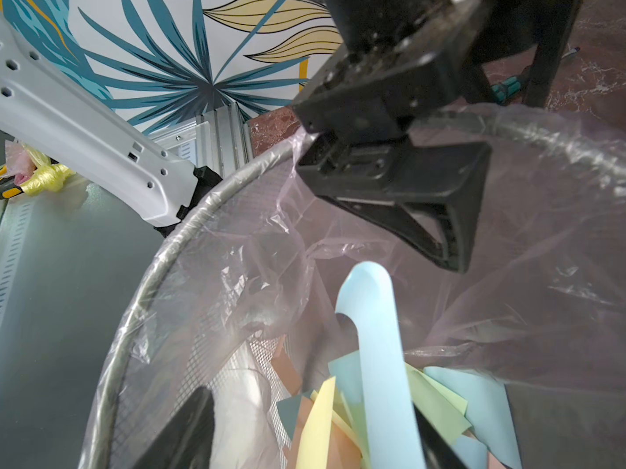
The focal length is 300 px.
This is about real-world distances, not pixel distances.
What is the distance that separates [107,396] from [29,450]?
1.499 ft

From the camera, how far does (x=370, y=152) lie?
10.7 cm

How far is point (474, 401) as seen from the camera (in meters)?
0.236

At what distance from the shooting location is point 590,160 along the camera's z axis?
0.387ft

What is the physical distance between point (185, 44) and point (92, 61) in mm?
159

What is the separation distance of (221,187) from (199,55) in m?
0.480

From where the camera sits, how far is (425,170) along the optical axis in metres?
0.092

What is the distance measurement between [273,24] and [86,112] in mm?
380

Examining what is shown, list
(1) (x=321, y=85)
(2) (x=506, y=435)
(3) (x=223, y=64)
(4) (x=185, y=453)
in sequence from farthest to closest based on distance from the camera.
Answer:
(3) (x=223, y=64) > (2) (x=506, y=435) > (1) (x=321, y=85) > (4) (x=185, y=453)

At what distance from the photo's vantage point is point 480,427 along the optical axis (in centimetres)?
22.6

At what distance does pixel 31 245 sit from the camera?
546mm

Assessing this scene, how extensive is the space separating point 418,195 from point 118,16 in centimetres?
56.5

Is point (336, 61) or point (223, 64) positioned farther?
point (223, 64)

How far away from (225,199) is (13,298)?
2.039ft

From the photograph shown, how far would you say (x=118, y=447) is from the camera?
0.376 feet

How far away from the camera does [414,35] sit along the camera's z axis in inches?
3.48

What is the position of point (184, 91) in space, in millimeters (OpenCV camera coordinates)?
(-250, -258, 557)

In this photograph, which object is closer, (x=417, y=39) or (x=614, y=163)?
(x=417, y=39)

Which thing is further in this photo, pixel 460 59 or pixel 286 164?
pixel 286 164

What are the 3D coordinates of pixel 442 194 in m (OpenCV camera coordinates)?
(0.036, -0.011, 0.085)

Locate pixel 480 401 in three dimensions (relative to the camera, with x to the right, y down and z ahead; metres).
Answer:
(0.126, 0.118, 0.234)

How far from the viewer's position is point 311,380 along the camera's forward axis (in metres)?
0.288

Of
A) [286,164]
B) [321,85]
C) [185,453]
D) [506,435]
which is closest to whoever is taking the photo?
[185,453]
